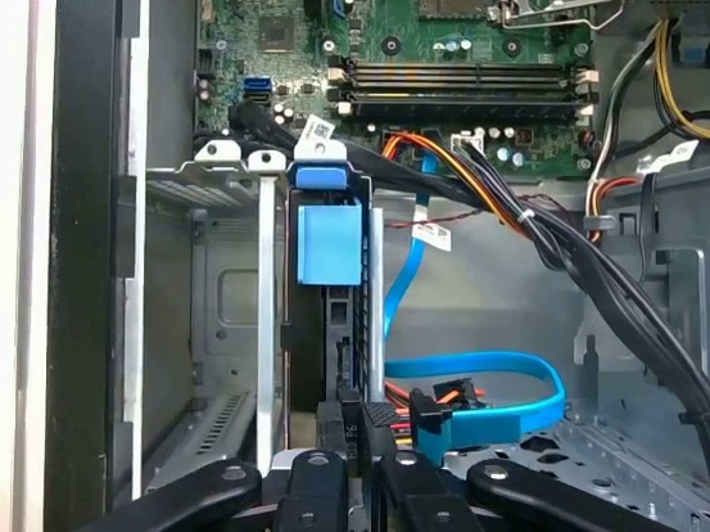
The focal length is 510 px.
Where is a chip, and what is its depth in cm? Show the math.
Position in the image: (276, 30)
Edge pixels: (277, 17), (277, 52)
Size in the image = 52 − 17 = 35 px
Physical size ≈ 2.2 cm
Depth = focal length × physical size / size in the image = 510 × 2.2 / 35 = 32.1 cm
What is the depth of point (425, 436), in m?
0.145
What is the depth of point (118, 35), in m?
0.156
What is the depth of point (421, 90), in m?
0.309
